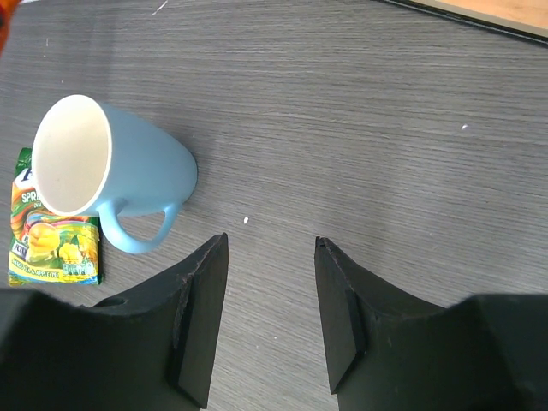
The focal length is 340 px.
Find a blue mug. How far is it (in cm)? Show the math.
Position in the image: (138, 175)
Edge pixels: (84, 215), (138, 117)
Span in pixels = √((138 − 84)² + (215 − 117)²) = 112 px
True span ≈ 7.8 cm
Depth = focal length × true span / span in pixels = 340 × 7.8 / 112 = 23.7 cm
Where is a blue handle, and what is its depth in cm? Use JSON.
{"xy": [109, 210], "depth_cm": 21.5}
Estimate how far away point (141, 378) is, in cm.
6.2
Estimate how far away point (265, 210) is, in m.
0.273
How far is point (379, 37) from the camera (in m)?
0.241
